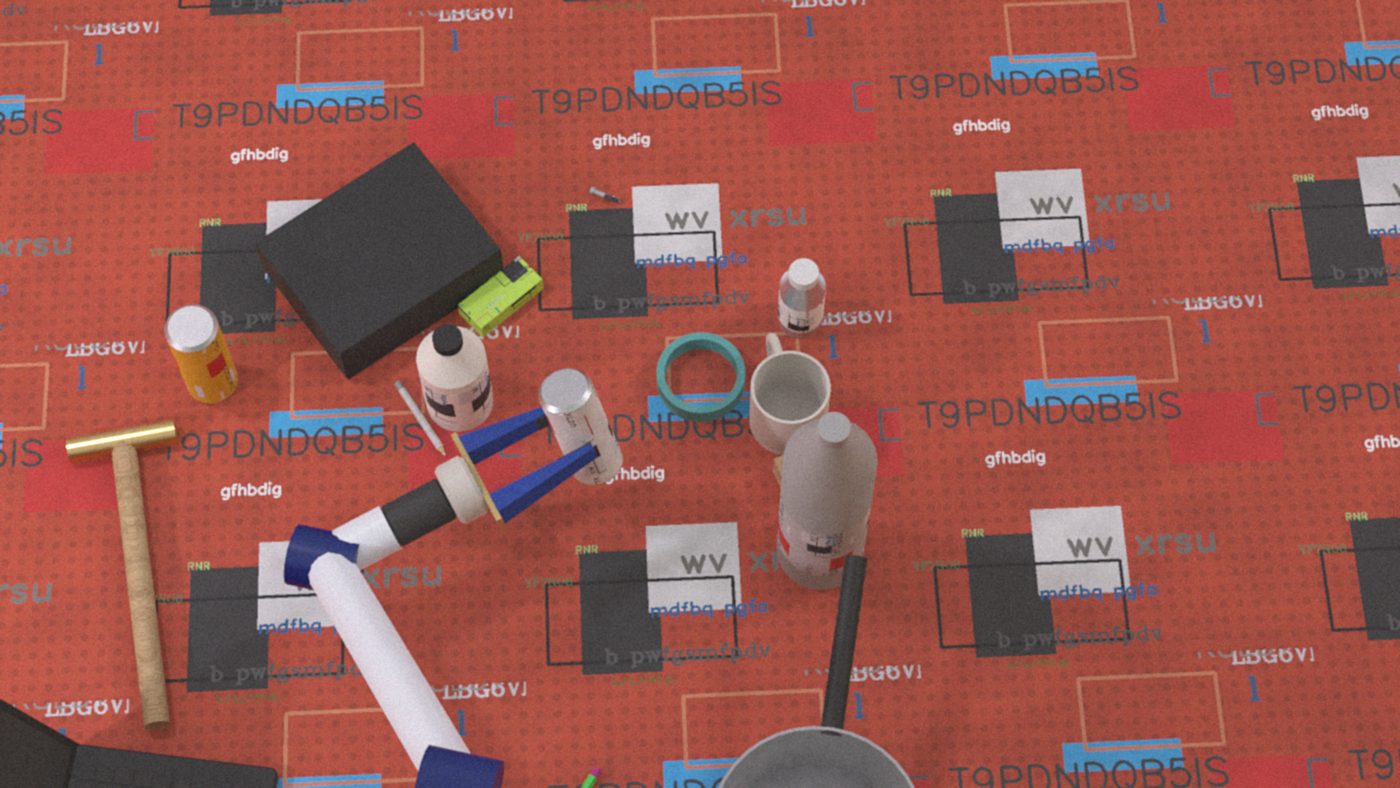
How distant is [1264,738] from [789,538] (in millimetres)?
508

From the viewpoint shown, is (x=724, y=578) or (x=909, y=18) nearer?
(x=724, y=578)

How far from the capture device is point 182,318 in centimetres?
266.6

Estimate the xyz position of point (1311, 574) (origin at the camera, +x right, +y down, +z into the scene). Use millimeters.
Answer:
(617, 182, 2697)

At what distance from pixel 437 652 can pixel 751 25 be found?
796mm

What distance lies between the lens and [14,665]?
8.721ft

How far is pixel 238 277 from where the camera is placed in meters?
2.83

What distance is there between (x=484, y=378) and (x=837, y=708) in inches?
19.63

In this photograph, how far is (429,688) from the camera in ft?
7.84

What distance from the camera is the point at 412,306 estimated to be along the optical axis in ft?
9.02

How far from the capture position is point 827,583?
2.67 m

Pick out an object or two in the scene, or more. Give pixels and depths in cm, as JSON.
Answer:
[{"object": "can", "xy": [201, 353], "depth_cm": 266.3}, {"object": "box", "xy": [501, 296], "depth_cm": 279.9}]

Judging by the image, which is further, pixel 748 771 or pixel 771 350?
pixel 771 350

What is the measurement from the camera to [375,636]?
244.0 cm

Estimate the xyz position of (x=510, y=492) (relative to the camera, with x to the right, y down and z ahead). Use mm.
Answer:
(-182, 95, 2568)

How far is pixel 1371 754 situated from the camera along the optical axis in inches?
103.17

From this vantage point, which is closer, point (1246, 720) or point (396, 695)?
point (396, 695)

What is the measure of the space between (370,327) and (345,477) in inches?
6.14
